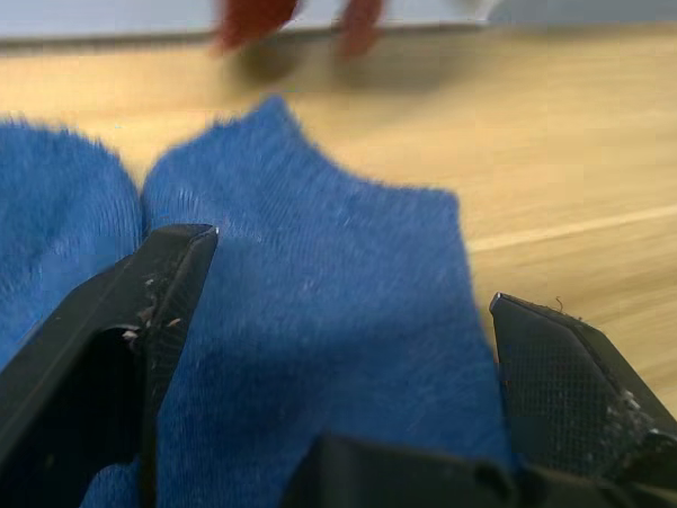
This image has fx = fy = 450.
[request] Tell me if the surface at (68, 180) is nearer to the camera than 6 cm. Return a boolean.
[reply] false
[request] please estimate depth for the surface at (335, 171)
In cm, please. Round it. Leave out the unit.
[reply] 13
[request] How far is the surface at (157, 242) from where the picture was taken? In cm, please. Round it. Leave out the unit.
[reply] 8
